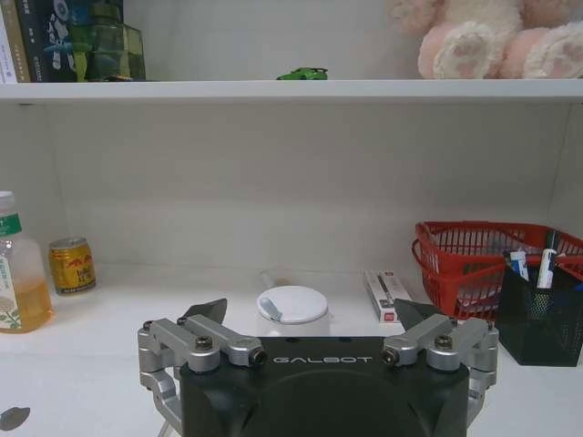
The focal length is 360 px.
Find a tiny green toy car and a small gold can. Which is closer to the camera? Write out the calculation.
Tiny green toy car: at (304, 73), depth ≈ 48.6 cm
Small gold can: at (69, 254), depth ≈ 61.7 cm
Depths: 48.6 < 61.7
Closer to the camera: tiny green toy car
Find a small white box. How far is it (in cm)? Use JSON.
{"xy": [383, 286], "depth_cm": 62.4}
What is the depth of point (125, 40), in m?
0.52
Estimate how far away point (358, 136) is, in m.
0.66
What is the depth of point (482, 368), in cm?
16.4
